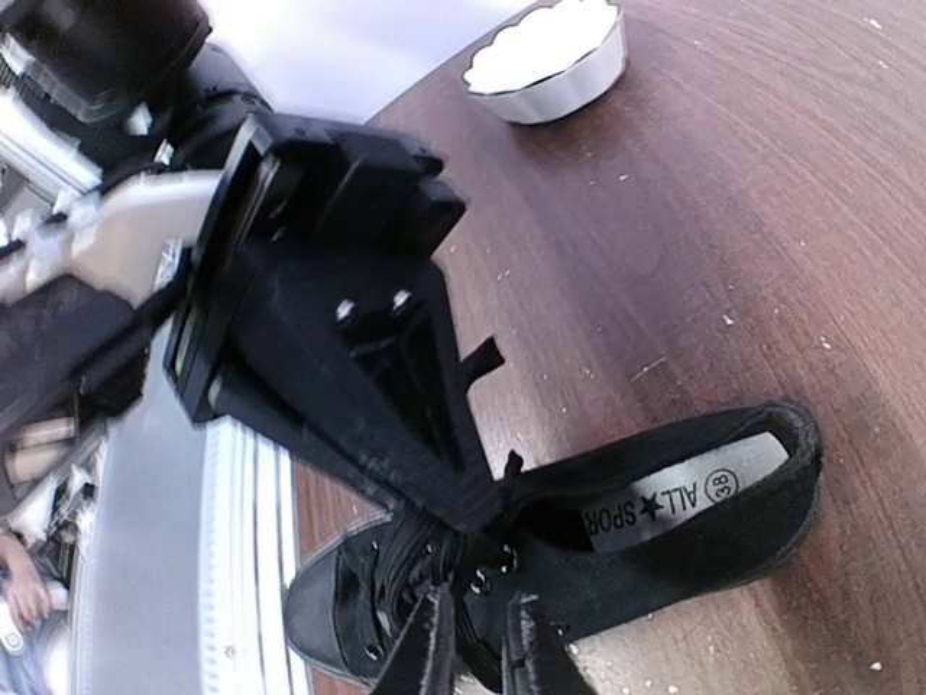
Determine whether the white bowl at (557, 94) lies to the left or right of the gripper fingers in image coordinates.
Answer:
right
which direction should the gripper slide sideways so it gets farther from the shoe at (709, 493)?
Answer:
left
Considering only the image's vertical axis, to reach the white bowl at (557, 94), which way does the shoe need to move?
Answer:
up
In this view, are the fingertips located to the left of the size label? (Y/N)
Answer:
Y
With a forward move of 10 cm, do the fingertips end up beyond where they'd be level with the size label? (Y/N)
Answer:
Y
